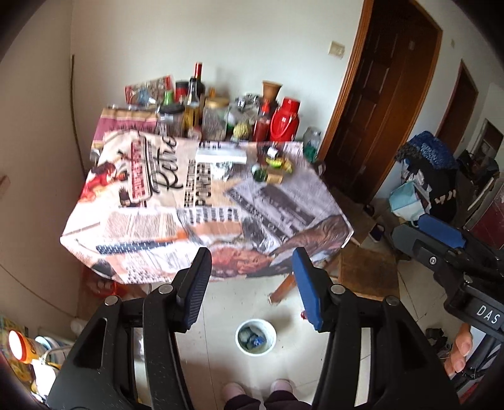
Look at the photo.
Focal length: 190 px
1. the red jug how wide
approx. 10.4 cm
2. Give the depth of the red jug relative to the camera.
approx. 66.8 cm
